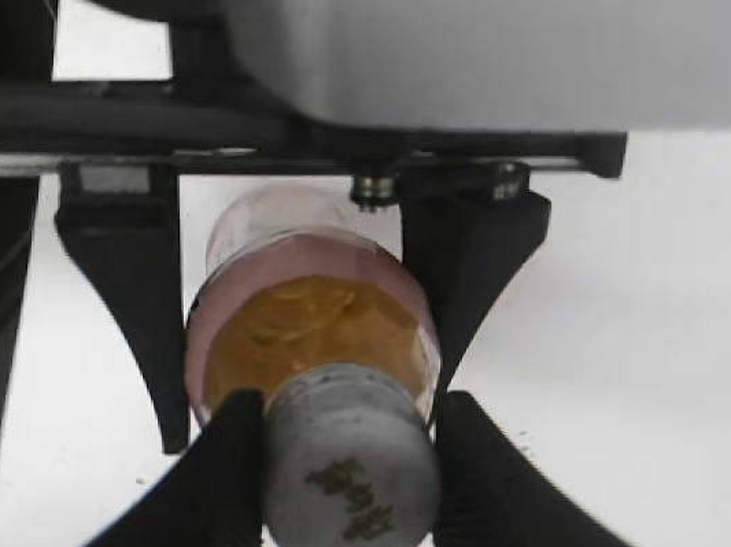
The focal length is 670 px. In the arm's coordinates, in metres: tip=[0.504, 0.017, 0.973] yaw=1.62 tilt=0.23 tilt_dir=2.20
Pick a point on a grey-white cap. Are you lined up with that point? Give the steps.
Grey-white cap: pixel (353, 483)
Going straight down, the gripper lands at: (352, 444)
Error right in the picture ≈ -0.004 m
Error up in the picture ≈ 0.002 m
Picture right, in the arm's axes = (cos(yaw), sin(yaw)) = (cos(1.62), sin(1.62)) = (-0.049, 0.999)
Picture up, in the arm's axes = (-sin(yaw), cos(yaw)) = (-0.999, -0.049)
Move = error right × picture right + error up × picture up = -0.004 × (-0.049, 0.999) + 0.002 × (-0.999, -0.049) = (-0.002, -0.004) m
Target = tip + move = (0.504, 0.017) + (-0.002, -0.004) = (0.502, 0.013) m
Length of the move = √((-0.002)² + (-0.004)²) = 0.004 m
Lined up (within 0.02 m)? 0.004 < 0.02, so yes
